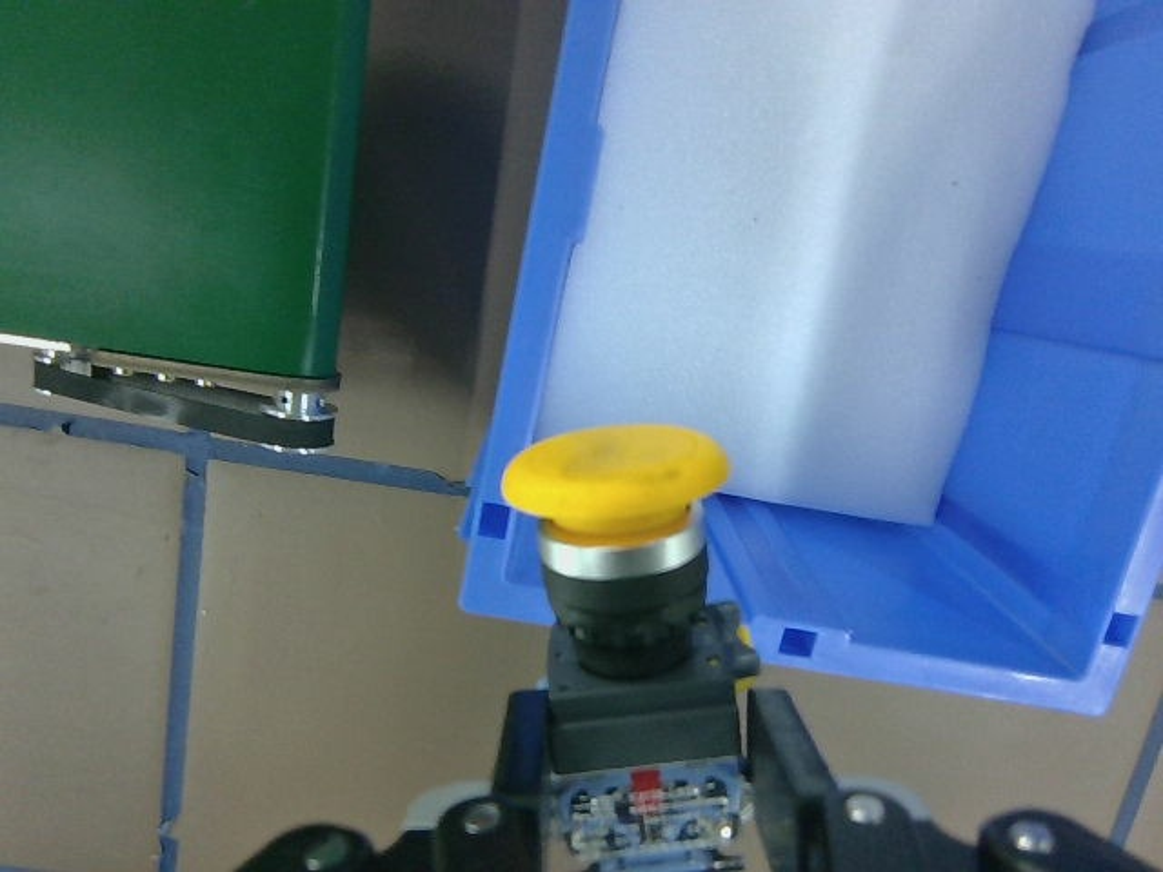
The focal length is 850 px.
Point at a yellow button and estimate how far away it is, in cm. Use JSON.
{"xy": [611, 485], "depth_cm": 14.4}
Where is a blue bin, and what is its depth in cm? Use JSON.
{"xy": [1014, 600], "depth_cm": 29.8}
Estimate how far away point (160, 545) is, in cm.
38.5
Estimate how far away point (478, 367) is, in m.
0.369
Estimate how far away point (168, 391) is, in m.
0.301
